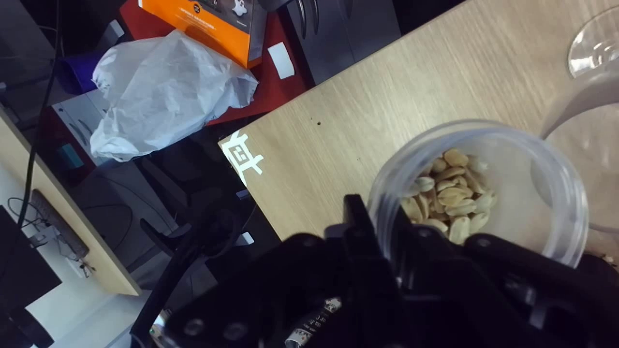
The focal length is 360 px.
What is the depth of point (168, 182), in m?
1.50
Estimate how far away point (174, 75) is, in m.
0.78
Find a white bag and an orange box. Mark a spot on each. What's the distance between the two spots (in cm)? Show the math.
White bag: at (168, 82), depth ≈ 77.9 cm
Orange box: at (224, 23), depth ≈ 76.0 cm
Difference across the image ≈ 17.6 cm
Depth difference = 77.9 - 76.0 = 1.9 cm
Total distance = √(difference across the image² + depth difference²) = √(17.6² + 1.9²) = 17.7 cm
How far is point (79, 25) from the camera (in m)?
2.09
